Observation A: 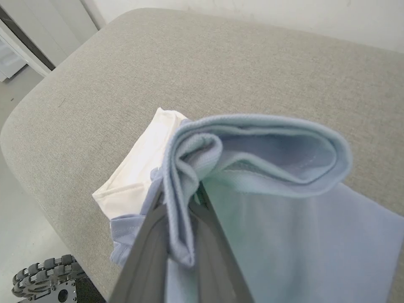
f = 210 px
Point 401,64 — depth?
0.289 m
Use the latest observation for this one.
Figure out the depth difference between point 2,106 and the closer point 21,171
0.899 m
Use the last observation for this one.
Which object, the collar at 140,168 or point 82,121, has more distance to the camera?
point 82,121
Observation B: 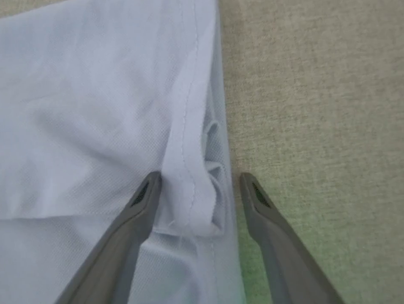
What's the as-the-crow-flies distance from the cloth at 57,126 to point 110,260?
0.084 m
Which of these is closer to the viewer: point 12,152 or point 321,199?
point 321,199
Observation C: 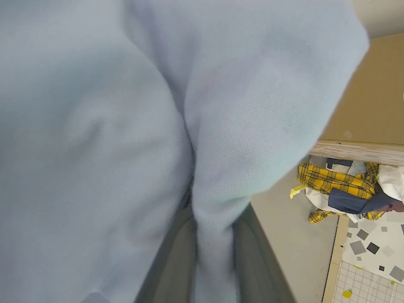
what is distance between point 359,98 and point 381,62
0.086 m
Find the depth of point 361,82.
0.410 m
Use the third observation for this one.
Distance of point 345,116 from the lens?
0.413 m
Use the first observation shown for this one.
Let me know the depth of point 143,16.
0.512 m
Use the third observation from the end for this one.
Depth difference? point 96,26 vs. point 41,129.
0.671 m
